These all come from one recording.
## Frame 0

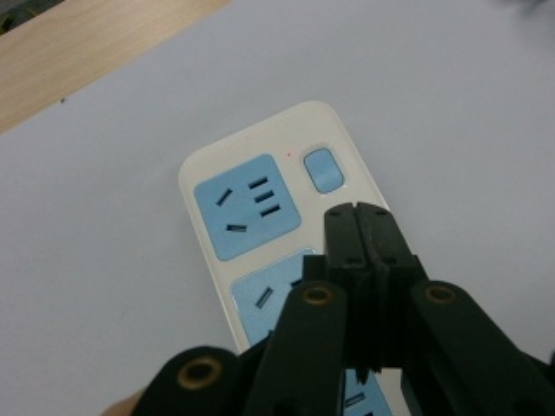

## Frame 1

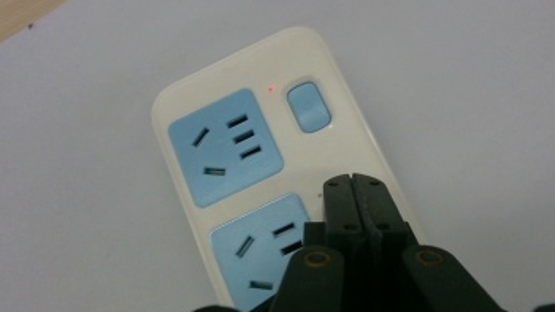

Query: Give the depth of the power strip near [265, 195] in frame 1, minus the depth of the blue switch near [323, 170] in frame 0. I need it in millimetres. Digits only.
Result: -30
